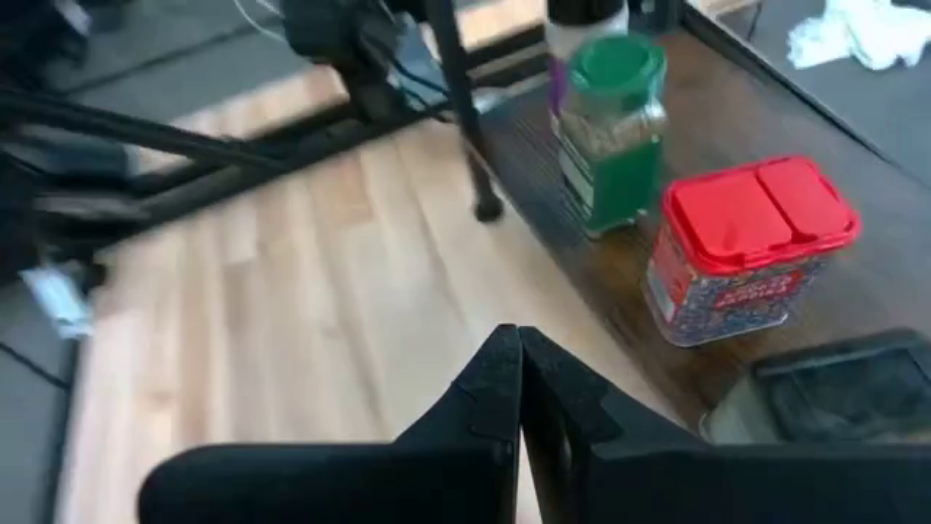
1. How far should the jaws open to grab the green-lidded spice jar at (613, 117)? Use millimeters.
I'd estimate 51 mm.
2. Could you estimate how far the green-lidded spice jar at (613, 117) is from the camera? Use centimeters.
Depth: 22.9 cm.
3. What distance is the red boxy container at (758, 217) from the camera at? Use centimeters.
About 18.8 cm.
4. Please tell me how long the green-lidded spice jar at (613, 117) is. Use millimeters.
Around 105 mm long.
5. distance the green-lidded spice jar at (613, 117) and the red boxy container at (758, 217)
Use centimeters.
They're about 8.1 cm apart.
